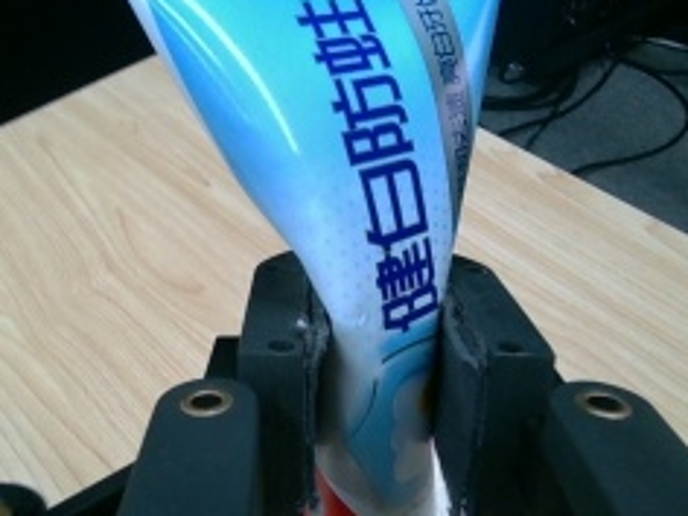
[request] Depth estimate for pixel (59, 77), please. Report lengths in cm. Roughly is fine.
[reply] It's 69 cm away.
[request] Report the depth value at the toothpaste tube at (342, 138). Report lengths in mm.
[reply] Somewhere near 82 mm.
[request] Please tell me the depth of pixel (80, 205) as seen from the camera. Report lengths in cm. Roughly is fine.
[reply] Roughly 42 cm.
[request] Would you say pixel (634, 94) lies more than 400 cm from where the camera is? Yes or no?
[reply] No.
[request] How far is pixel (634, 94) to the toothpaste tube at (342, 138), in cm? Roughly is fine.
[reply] roughly 173 cm
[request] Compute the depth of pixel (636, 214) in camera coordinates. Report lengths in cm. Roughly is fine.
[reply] It's 40 cm away.
